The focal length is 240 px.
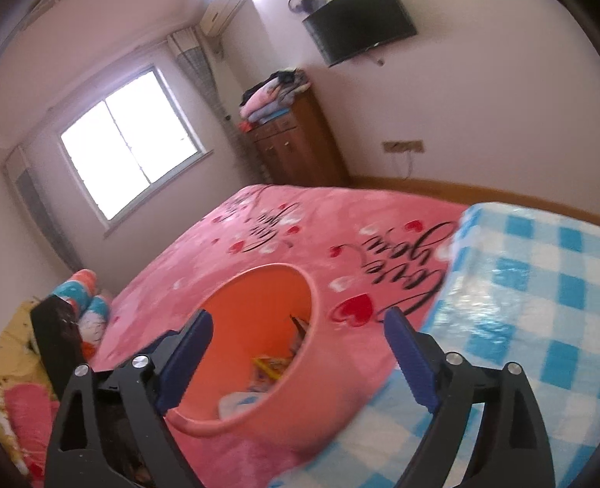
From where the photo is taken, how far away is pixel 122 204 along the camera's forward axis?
6.746ft

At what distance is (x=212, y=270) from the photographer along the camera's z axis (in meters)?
0.883

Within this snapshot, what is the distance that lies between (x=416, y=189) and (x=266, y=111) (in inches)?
52.82

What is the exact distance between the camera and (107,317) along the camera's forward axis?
1111 mm

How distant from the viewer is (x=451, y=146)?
3.822ft

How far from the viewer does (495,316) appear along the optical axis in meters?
0.216

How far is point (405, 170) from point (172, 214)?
7.596 feet

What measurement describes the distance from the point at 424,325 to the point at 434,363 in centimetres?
23.1

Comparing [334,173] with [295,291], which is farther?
[334,173]

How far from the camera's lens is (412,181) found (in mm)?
1603

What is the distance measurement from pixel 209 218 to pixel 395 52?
5.393 ft

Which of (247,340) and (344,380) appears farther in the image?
(247,340)

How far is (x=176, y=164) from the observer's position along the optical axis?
2.324 meters

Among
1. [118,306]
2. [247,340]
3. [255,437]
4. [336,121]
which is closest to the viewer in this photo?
[255,437]

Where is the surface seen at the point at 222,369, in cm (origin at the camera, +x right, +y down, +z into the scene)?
(-11.6, 18.8, 30.8)

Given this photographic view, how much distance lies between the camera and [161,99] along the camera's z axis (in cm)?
199.5

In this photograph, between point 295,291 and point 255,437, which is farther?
point 295,291

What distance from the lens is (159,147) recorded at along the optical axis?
2.163 m

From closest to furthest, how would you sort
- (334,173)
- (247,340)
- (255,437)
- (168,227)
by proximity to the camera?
(255,437), (247,340), (334,173), (168,227)

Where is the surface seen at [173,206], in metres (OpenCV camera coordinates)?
(-1.387, -0.415, 2.332)

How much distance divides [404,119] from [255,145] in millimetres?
1632

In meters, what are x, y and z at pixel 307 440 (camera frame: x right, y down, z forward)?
(0.008, 0.213, 0.194)

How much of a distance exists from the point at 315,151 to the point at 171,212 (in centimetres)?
166.1
